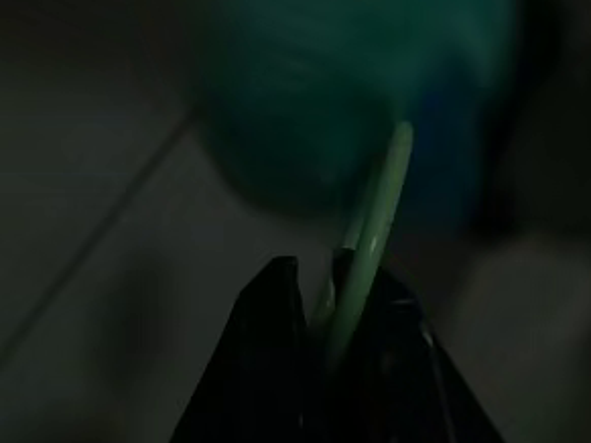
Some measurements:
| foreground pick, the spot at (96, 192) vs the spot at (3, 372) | the spot at (96, 192) |
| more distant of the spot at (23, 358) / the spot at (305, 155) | the spot at (23, 358) |
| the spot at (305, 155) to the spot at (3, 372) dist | 0.718 m |
